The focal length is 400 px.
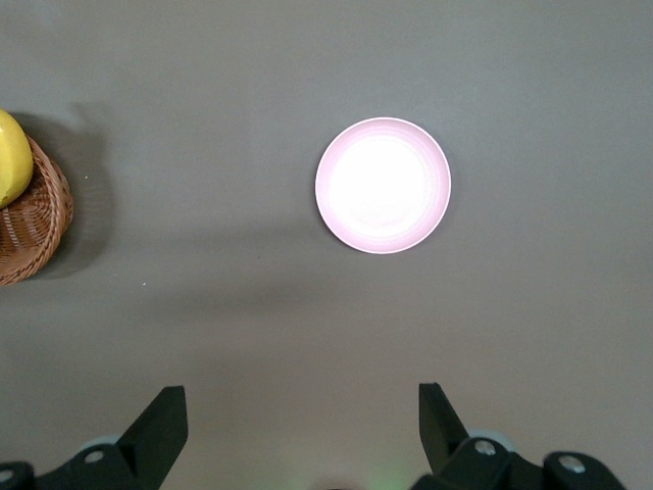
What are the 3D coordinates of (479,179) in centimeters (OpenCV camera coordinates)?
(22.4, -10.1, 58.9)

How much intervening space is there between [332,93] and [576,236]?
16.94 inches

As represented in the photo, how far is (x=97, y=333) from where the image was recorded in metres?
0.638

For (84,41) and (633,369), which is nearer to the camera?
(84,41)

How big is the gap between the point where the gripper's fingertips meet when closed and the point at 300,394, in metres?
0.521

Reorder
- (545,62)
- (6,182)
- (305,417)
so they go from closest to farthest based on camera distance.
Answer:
(6,182), (545,62), (305,417)

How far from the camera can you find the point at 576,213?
59.5 cm

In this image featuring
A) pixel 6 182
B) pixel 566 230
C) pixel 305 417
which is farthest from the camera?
pixel 305 417

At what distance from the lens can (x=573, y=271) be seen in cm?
61.1

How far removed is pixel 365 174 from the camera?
58.5cm

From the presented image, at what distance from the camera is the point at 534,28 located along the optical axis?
0.552 m

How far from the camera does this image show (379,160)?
0.581 metres

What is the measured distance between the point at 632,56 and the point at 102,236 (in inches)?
32.50

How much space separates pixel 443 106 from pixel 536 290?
0.319m

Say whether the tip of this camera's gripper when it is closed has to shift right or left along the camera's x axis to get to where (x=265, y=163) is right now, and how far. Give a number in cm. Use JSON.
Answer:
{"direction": "left", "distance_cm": 8.3}

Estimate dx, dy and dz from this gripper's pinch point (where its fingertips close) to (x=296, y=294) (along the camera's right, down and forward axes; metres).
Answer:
(-0.040, 0.015, 0.459)

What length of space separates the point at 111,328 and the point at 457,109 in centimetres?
63.7

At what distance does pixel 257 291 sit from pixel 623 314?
583mm

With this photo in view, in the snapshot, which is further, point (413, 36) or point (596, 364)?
point (596, 364)

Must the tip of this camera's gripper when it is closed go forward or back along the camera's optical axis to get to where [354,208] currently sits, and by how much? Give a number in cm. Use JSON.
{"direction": "forward", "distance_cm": 43.0}

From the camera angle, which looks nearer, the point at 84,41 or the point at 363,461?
the point at 84,41

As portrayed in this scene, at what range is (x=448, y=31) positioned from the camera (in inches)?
21.84

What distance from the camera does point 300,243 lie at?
0.610 meters

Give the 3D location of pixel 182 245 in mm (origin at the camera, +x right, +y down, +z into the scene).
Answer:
(-228, -2, 612)

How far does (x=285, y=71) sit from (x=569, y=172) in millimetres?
446

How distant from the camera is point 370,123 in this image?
0.564 meters

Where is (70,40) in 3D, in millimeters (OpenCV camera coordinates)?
(-371, -297, 562)
